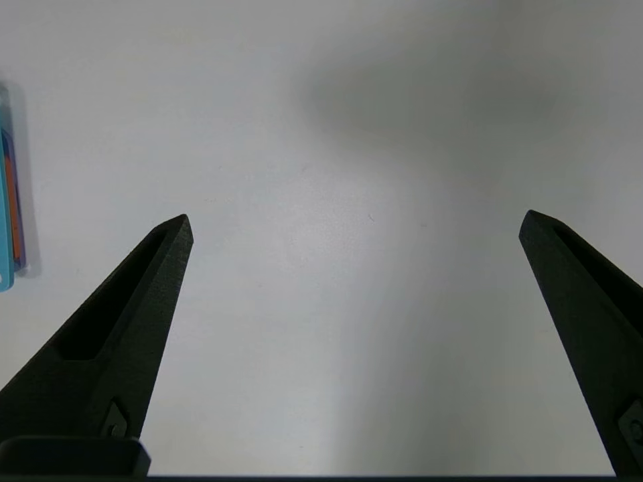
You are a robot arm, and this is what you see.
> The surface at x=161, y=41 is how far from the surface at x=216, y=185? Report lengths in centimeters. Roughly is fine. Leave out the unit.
8
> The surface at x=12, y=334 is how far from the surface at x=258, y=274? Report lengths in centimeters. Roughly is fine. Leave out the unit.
18
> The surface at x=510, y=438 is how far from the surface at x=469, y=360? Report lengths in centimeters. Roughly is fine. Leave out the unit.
6
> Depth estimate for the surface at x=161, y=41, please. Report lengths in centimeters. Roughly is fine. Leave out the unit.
22
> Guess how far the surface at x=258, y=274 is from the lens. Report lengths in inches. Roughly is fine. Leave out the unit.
10
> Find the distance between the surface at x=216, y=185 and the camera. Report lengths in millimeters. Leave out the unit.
243
